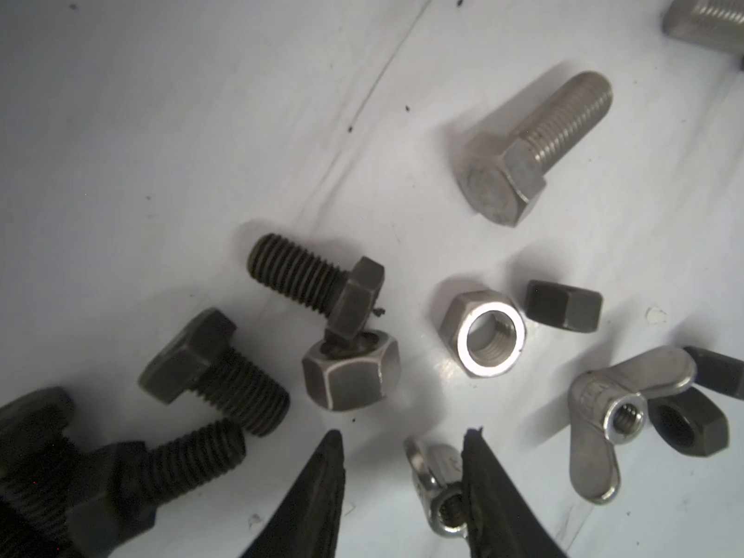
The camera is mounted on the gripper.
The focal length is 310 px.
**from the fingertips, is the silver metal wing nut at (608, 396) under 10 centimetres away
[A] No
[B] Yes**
[B] Yes

